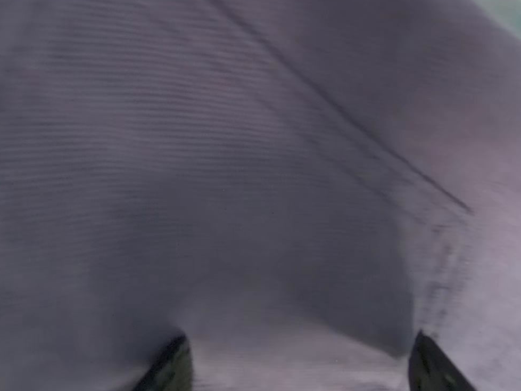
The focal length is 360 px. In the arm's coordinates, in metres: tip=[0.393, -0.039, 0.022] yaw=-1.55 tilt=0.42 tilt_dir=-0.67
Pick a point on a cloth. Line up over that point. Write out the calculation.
Cloth: pixel (160, 113)
Going straight down, the gripper lands at: (289, 334)
Error right in the picture ~ -0.030 m
Error up in the picture ~ 0.059 m
Picture right, in the arm's axes = (cos(yaw), sin(yaw)) = (cos(-1.55), sin(-1.55)) = (0.021, -1.000)
Picture up, in the arm's axes = (-sin(yaw), cos(yaw)) = (1.000, 0.021)
Move = error right * picture right + error up * picture up = -0.030 * (0.021, -1.000) + 0.059 * (1.000, 0.021) = (0.058, 0.031) m
Target = tip + move = (0.393, -0.039) + (0.058, 0.031) = (0.451, -0.008) m
Length of the move = sqrt(0.058**2 + 0.031**2) = 0.066 m
Already lined up (within 0.02 m)? 0.066 >= 0.02, so no
